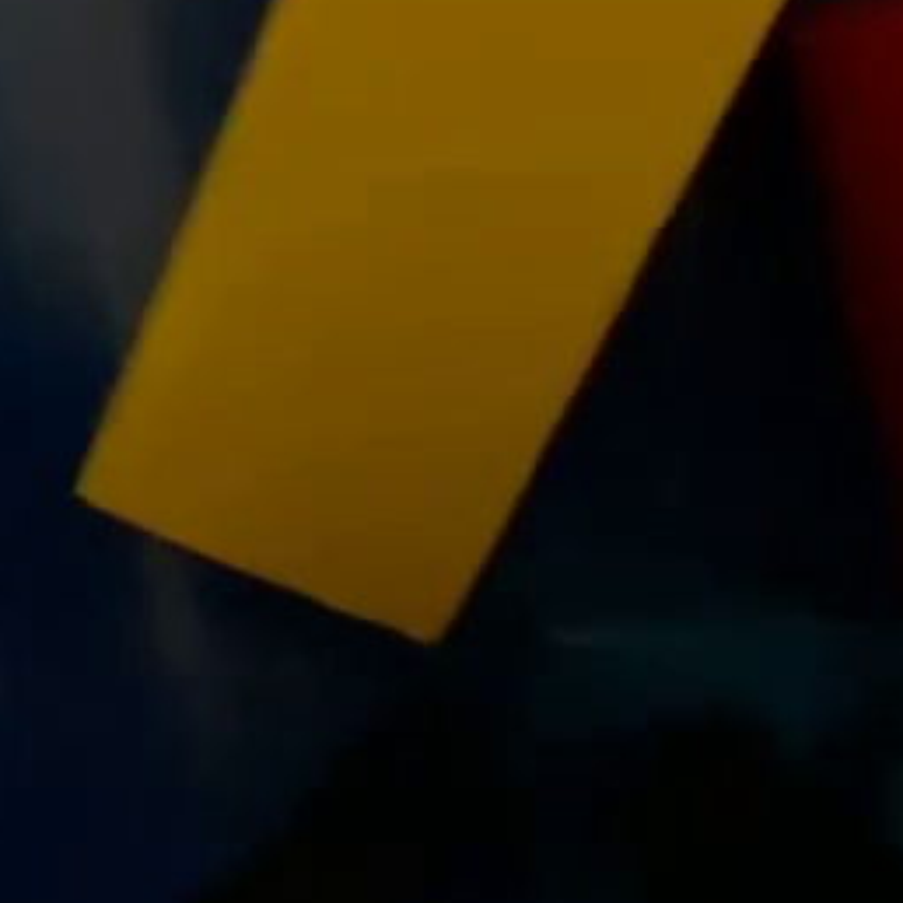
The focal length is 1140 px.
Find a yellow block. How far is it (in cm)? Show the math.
Position in the image: (512, 36)
Opposite edges: (243, 88), (632, 282)
Apparent size = sqrt((632 - 243)**2 + (282 - 88)**2) = 435 px
Real size ~ 2.6 cm
Depth = focal length * real size / apparent size = 1140 * 2.6 / 435 = 6.8 cm
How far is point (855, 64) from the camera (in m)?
0.076
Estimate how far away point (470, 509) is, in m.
0.075
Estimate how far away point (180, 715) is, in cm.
10.5
